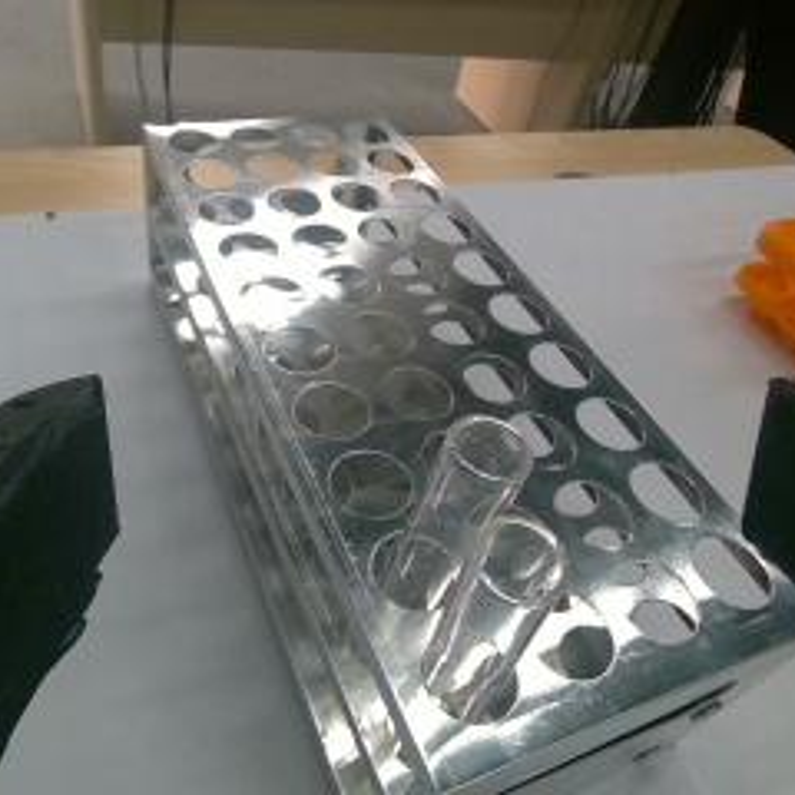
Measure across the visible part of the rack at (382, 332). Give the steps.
True size ≈ 11.9 cm
Edges: (256, 577), (559, 315)
Size in the image = √((559 - 256)² + (577 - 315)²) = 401 px
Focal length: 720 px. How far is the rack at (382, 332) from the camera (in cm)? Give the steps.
Distance from the camera = focal length · true size / size in the image = 720 · 11.9 / 401 = 21.4 cm
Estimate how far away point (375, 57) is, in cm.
244.4
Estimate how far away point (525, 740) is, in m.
0.128
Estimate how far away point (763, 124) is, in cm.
134.8
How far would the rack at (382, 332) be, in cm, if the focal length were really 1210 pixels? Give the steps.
Distance from the camera = focal length · true size / size in the image = 1210 · 11.9 / 401 = 35.9 cm
